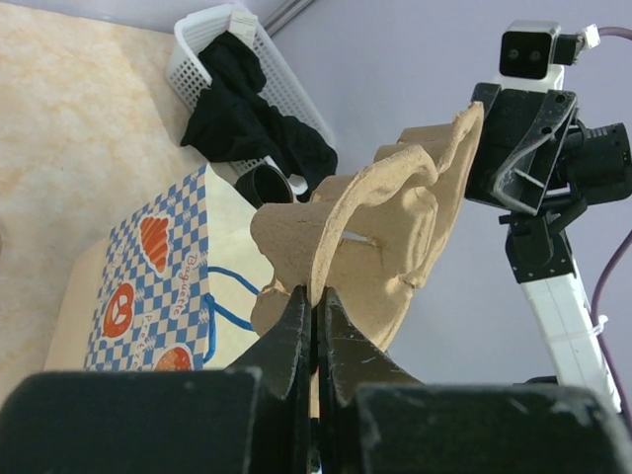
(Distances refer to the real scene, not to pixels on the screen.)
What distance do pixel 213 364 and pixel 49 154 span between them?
419 millimetres

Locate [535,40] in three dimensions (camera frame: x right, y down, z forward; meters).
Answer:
(0.182, -0.163, 0.352)

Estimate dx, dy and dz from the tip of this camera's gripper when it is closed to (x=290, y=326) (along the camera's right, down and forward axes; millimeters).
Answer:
(-6, 2, -49)

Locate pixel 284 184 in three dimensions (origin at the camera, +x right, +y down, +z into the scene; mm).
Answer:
(-52, -87, 703)

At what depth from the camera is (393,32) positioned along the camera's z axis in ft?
2.735

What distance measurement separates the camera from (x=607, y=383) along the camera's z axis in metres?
0.473

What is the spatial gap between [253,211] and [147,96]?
444 millimetres

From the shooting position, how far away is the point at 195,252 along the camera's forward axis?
35.3 centimetres

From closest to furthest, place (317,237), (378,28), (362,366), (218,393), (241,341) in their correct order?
1. (218,393)
2. (362,366)
3. (317,237)
4. (241,341)
5. (378,28)

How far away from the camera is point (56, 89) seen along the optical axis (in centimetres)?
58.9

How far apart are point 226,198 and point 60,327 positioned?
0.886 feet

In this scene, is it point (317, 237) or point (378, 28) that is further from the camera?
point (378, 28)

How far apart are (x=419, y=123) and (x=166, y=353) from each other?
0.694 meters

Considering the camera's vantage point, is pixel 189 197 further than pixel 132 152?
No

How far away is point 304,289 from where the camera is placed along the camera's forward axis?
132mm

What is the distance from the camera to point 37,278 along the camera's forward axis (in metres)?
0.491

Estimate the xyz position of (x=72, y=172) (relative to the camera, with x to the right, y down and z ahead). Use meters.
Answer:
(-0.326, -0.087, 0.567)

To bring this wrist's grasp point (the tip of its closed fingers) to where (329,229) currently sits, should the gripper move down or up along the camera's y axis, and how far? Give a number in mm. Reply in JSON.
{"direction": "up", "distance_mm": 22}

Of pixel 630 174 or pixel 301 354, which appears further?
pixel 630 174

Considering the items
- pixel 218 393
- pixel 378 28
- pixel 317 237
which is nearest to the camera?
pixel 218 393

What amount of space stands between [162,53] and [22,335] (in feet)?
1.780

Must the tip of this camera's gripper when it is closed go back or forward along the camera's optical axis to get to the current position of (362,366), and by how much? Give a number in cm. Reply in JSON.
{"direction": "back", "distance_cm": 7.1}

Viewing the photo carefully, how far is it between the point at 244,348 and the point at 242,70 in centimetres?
67.5

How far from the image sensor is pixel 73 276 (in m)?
0.509

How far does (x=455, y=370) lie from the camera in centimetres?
93.8

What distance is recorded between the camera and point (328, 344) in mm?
91

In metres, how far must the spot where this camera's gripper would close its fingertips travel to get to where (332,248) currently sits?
0.017
